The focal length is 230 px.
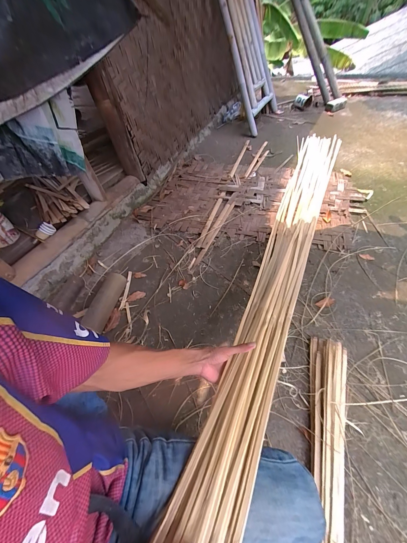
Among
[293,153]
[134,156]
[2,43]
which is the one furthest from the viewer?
[293,153]

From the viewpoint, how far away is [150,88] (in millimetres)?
1013

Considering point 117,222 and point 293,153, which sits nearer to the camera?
point 117,222

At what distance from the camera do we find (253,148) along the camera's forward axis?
1657 millimetres

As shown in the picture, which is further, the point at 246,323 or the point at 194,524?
the point at 246,323

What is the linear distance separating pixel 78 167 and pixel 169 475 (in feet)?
3.380

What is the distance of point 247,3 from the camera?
173.8cm

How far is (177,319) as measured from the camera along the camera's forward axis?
2.847ft

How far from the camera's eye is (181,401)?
688 millimetres

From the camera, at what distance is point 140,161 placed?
1237 mm

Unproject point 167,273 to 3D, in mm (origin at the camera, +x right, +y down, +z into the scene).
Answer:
(-161, 11, 1011)

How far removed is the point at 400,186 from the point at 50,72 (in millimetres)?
1633

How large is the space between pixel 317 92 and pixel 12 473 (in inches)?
116.24

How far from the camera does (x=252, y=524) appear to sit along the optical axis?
0.353 meters

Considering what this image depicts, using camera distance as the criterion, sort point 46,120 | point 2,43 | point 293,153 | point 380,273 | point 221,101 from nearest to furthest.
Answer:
point 2,43 < point 46,120 < point 380,273 < point 293,153 < point 221,101

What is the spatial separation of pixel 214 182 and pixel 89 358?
132.7cm

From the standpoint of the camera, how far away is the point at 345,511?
1.692 feet

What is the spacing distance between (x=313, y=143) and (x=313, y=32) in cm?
115.8

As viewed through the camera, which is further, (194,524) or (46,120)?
(46,120)

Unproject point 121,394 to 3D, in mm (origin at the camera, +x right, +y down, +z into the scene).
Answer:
(-251, 373, 691)

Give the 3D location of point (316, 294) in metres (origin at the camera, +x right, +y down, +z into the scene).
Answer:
(0.444, 0.088, 0.888)

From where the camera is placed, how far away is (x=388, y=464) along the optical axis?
56.1cm

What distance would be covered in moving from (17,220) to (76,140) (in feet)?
1.509
